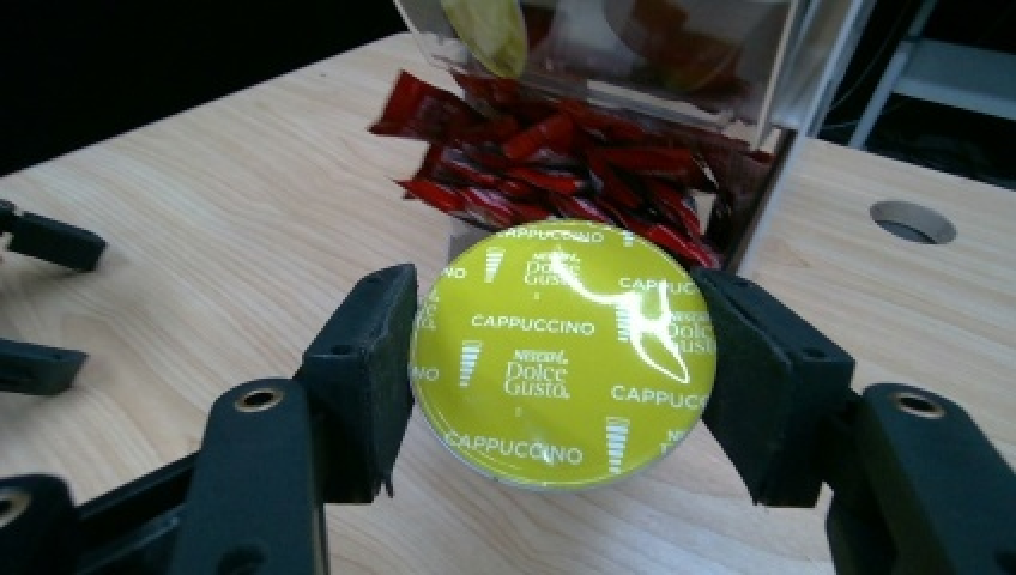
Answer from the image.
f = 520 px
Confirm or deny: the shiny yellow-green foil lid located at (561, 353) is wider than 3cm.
Yes
